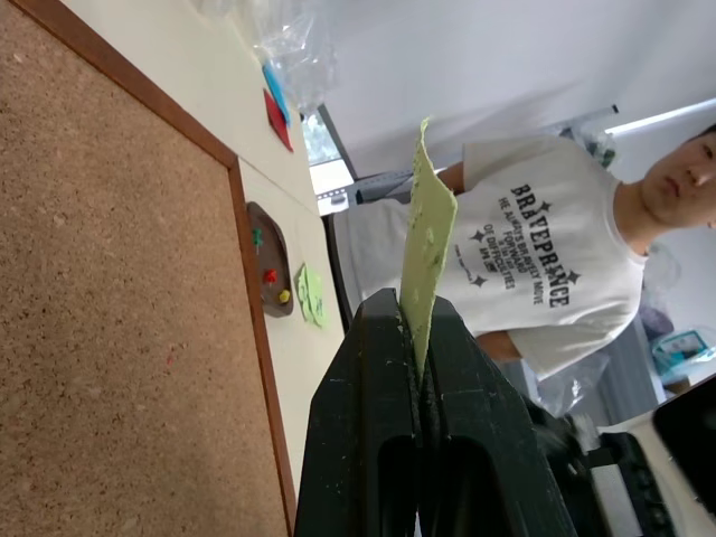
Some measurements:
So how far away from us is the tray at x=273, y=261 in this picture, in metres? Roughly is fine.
0.39 meters
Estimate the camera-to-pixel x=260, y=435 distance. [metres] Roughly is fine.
0.28 meters
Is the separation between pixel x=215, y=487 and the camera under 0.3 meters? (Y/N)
Y
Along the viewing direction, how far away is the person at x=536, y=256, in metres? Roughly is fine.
0.91 meters
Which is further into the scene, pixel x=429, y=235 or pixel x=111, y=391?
pixel x=111, y=391
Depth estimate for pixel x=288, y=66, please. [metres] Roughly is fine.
0.55 meters
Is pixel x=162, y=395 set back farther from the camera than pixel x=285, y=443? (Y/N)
N
